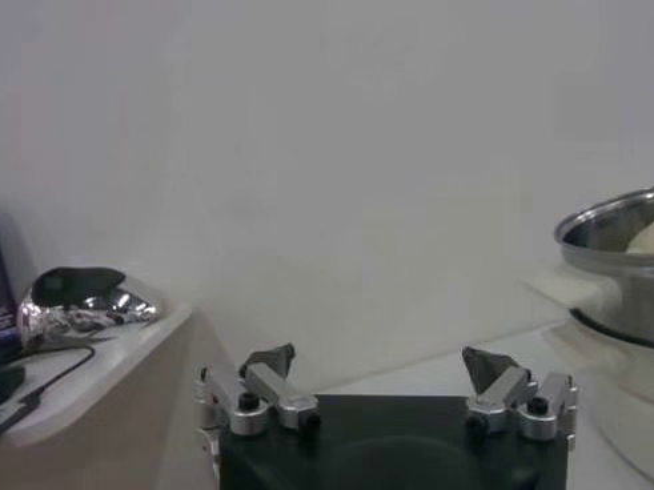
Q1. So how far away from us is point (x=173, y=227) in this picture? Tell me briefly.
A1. I'd say 70.9 cm.

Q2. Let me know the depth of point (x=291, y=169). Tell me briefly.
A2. Roughly 68.7 cm from the viewpoint.

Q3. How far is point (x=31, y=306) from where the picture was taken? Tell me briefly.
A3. It's about 66.2 cm away.

